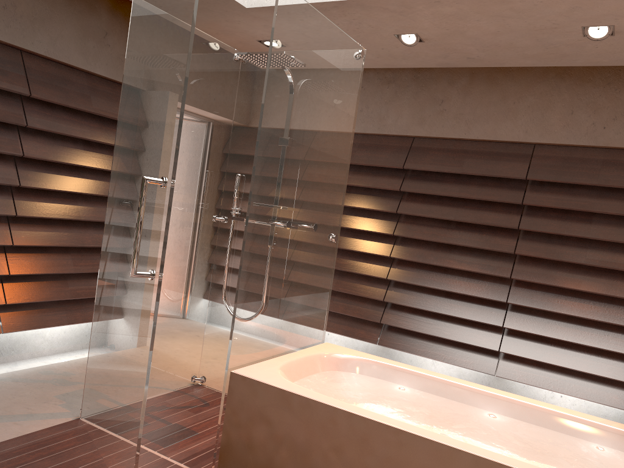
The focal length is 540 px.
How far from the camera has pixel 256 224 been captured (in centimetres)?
240

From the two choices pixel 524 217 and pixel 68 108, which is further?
pixel 524 217

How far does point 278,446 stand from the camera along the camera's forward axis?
2236mm

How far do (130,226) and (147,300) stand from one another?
435 millimetres

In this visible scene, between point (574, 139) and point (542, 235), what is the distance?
29.0 inches

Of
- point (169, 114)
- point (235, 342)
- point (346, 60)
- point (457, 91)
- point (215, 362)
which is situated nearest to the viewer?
point (169, 114)

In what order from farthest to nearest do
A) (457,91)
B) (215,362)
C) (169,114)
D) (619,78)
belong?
1. (457,91)
2. (619,78)
3. (215,362)
4. (169,114)

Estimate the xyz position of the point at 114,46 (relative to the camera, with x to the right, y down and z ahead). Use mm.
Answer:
(-1443, -1372, 3944)

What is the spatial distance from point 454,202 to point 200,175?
2.13 m

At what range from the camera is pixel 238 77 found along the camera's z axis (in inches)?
138

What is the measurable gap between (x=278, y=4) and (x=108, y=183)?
90.1 inches

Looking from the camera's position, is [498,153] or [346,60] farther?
[498,153]

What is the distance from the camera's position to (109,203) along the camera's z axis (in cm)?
274

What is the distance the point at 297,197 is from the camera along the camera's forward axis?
2669 millimetres

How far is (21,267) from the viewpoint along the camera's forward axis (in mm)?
3508

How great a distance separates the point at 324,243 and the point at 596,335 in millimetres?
2227

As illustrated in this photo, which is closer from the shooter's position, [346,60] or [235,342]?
[235,342]

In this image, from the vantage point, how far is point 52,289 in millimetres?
3749

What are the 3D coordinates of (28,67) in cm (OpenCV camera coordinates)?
(-181, -106, 345)

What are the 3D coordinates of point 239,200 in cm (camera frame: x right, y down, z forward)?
(-46, -22, 348)

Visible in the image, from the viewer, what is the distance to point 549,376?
398 cm

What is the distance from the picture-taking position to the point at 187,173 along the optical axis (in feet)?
10.6

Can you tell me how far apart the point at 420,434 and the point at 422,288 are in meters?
2.63
